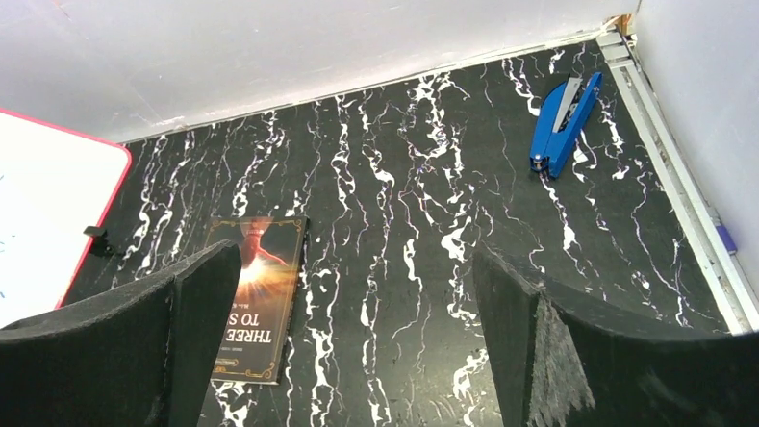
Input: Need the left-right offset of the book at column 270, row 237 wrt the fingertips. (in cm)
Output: Left 12.7cm.
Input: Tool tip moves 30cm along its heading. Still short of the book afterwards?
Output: No.
